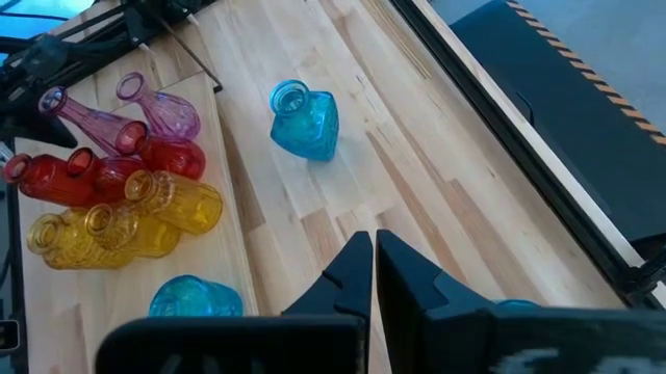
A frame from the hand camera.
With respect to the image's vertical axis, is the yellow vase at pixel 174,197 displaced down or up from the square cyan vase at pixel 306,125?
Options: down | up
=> down
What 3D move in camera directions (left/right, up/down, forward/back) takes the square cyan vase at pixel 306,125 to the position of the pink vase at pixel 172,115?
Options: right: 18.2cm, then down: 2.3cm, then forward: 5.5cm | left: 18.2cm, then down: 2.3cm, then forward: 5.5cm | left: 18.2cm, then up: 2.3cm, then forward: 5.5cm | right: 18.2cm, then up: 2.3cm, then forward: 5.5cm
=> left: 18.2cm, then up: 2.3cm, then forward: 5.5cm
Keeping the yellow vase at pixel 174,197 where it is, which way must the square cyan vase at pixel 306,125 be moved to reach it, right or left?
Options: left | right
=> left
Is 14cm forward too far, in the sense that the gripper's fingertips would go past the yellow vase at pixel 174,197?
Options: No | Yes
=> No
